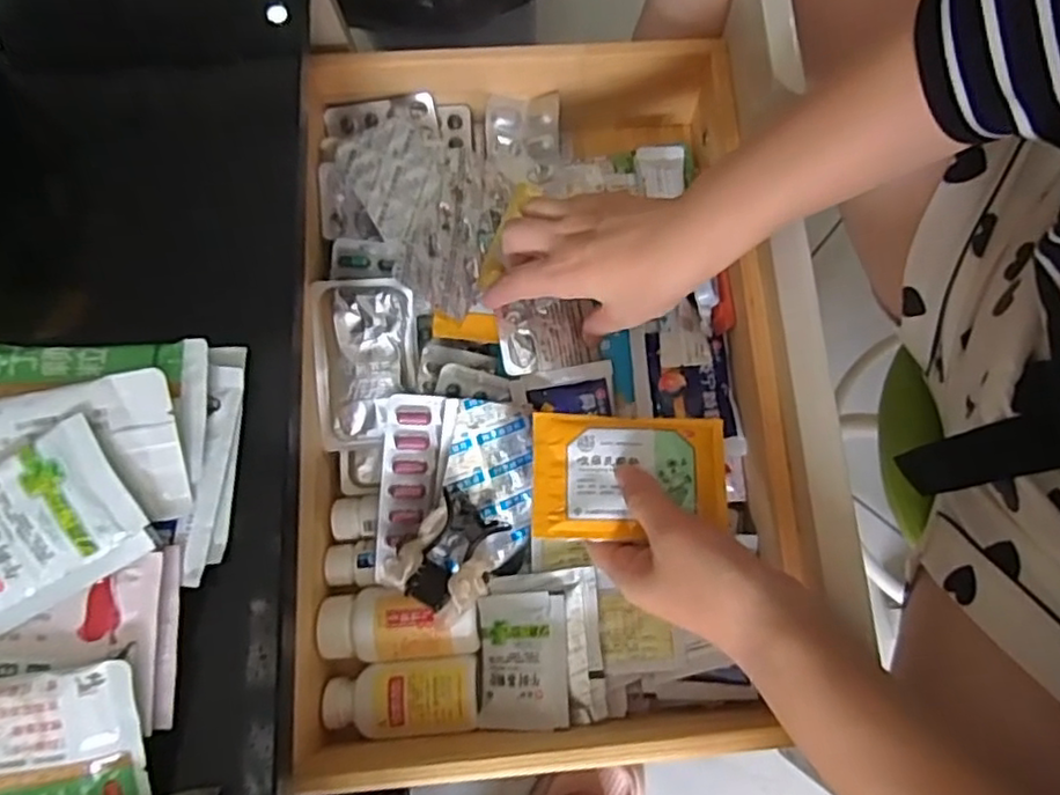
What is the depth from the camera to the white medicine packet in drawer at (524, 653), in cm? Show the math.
Edge pixels: (524, 591), (523, 732)
Physical size across the line of sight ≈ 8.5 cm
Size in pixels = √((524 − 523)² + (732 − 591)²) = 141 px
Focal length ≈ 710 px
Depth = focal length × physical size / size in pixels = 710 × 8.5 / 141 = 42.8 cm
